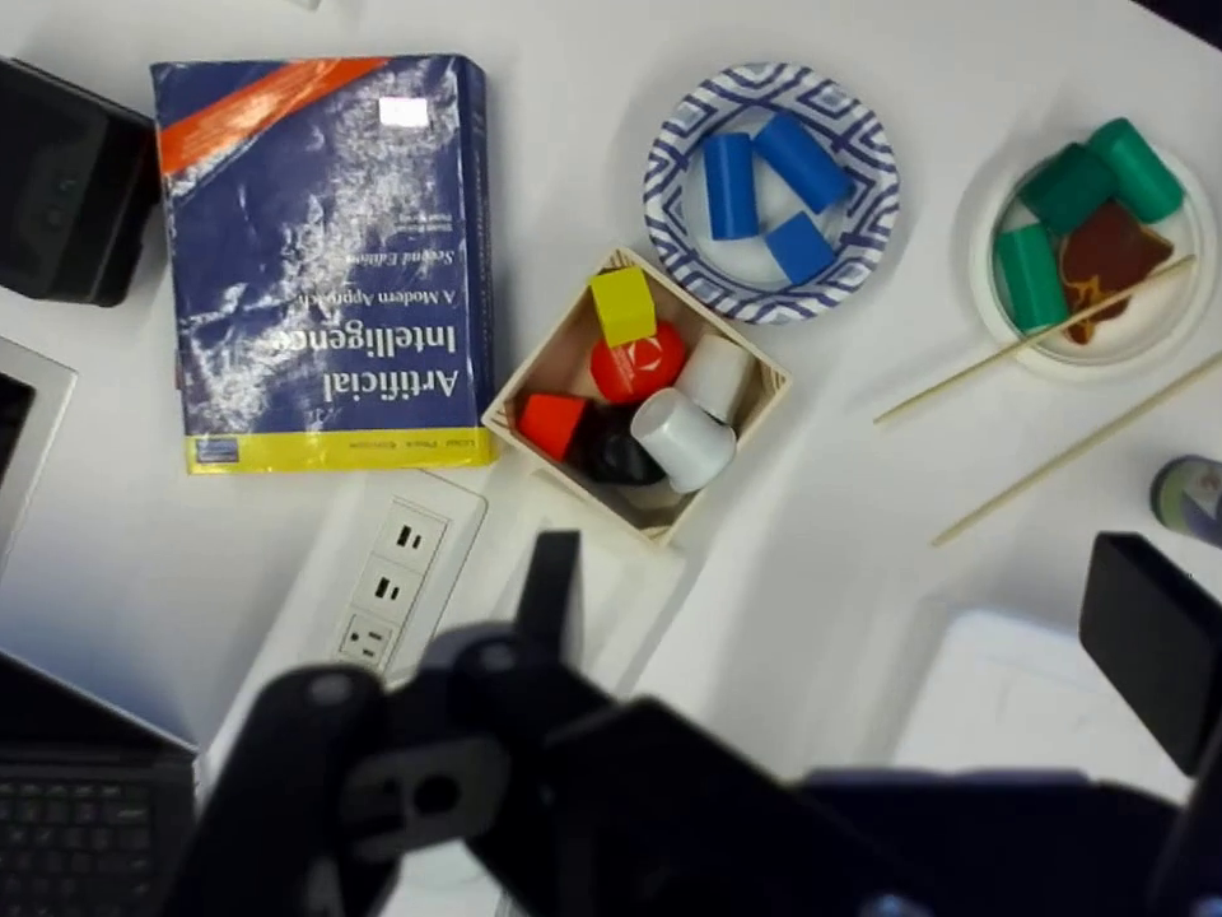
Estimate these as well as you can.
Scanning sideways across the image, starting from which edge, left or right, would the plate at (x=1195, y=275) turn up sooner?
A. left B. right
B
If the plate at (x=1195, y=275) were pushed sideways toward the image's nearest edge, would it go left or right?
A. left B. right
B
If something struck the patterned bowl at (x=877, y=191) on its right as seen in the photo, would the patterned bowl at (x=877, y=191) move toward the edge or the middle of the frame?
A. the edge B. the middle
B
